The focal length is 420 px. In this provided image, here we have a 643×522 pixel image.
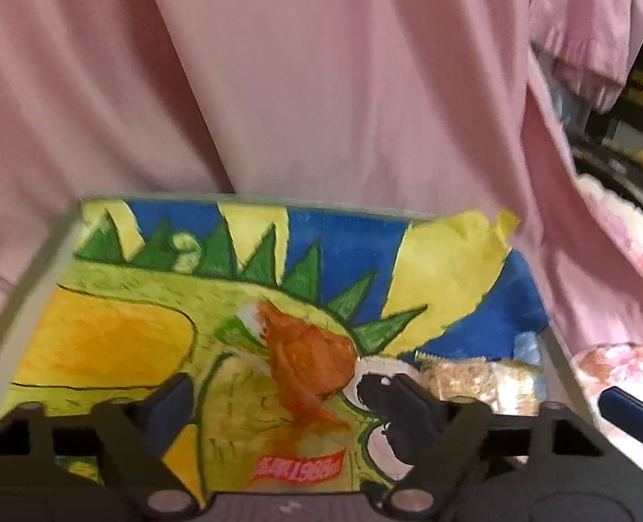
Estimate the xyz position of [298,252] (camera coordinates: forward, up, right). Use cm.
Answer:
(31.8, 0.7, -1.7)

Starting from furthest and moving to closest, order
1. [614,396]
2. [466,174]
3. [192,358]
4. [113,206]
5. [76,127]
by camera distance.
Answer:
[466,174]
[113,206]
[76,127]
[192,358]
[614,396]

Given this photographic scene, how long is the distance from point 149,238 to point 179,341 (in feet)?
0.34

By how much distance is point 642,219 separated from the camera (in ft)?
1.09

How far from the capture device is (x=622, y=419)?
0.524 ft

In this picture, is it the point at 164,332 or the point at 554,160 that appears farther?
the point at 554,160

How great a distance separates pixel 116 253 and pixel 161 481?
27.3 centimetres

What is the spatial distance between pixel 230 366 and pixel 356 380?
76mm

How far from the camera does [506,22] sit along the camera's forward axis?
0.25m

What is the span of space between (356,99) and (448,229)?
0.417 ft

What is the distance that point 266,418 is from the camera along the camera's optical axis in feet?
0.70

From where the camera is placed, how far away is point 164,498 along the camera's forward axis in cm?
5.4

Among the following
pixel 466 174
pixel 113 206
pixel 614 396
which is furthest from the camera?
pixel 466 174

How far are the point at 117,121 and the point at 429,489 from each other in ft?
1.02

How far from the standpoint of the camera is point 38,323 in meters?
0.23

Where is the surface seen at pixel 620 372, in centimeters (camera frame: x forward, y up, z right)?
(24.8, -8.1, 23.2)

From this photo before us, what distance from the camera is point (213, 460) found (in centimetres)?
18.9

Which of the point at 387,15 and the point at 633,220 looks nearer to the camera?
the point at 387,15

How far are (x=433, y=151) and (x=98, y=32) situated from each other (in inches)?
10.94

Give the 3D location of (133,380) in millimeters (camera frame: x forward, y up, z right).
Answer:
(219, -70, -110)

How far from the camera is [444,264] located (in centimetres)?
32.4

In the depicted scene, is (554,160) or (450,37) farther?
(554,160)

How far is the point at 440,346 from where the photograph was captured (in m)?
0.27
